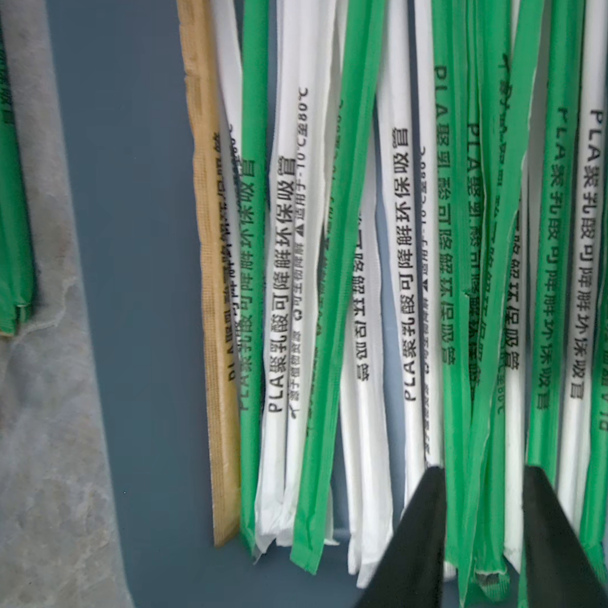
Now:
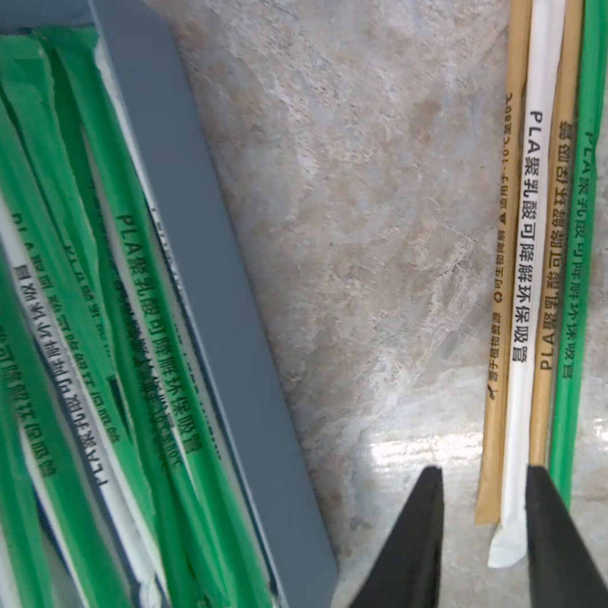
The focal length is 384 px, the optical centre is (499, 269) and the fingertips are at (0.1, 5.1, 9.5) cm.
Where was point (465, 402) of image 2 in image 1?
out of view
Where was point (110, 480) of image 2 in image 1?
[419, 398]
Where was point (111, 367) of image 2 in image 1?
[472, 280]
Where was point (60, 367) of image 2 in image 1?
[407, 259]
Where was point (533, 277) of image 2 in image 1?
out of view
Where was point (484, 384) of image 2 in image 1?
out of view
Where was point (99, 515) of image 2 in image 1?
[397, 432]
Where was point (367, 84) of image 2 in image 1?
out of view
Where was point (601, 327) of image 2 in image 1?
out of view
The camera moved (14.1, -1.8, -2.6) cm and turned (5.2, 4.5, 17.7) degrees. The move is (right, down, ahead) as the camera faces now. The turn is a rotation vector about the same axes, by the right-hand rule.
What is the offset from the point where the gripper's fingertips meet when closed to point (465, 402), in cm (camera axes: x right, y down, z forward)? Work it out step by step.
Same point in image 1: out of view, so can't triangulate
Depth by eye ≈ 16.4 cm
Right of the camera ≈ -1.5 cm
Down from the camera ≈ 5.3 cm
Offset = (right, down, depth) - fingertips = (-1.5, 5.3, 16.4) - (0.1, 5.1, 9.5) = (-1.6, 0.2, 6.9) cm
Would the fingertips close on that exact spot? no
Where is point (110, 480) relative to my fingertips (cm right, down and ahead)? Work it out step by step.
Same point in image 1: (419, 398)
Lens distortion: small
Corrected for the turn = (419, 398) rotated by (-5.2, -4.5, -17.7) degrees = (435, 464)
Parallax in x = 435 - 110 = 325 px
Pixels from centre = 435 - 499 = -64 px
Depth = (focal length · move right - pixels from centre · move ahead) / parallax = (384 · 14.1 - (-64) · (-2.6)) / 325 = (5414.4 - 166.4) / 325 = 5248 / 325 = 16.1 cm
Right of the camera ≈ -16.4 cm
Down from the camera ≈ 8.3 cm
Offset = (right, down, depth) - fingertips = (-16.4, 8.3, 16.1) - (0.1, 5.1, 9.5) = (-16.5, 3.2, 6.6) cm
Would the fingertips close on that exact spot? no
